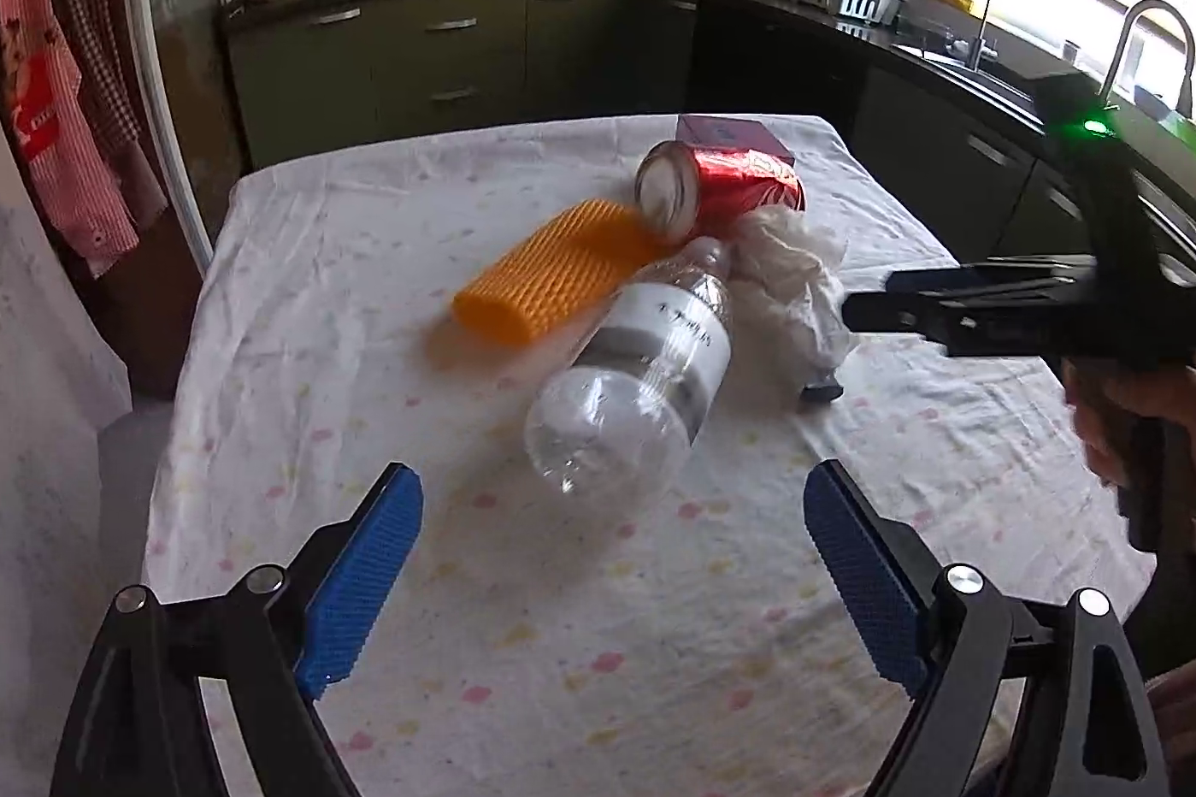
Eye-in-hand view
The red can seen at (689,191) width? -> ~5.3 cm
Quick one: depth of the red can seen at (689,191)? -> ~29.6 cm
